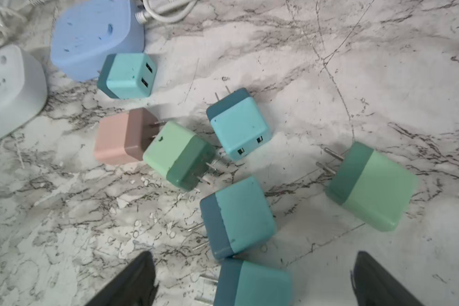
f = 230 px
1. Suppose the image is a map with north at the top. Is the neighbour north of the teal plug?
yes
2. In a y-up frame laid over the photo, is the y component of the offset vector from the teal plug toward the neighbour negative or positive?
positive
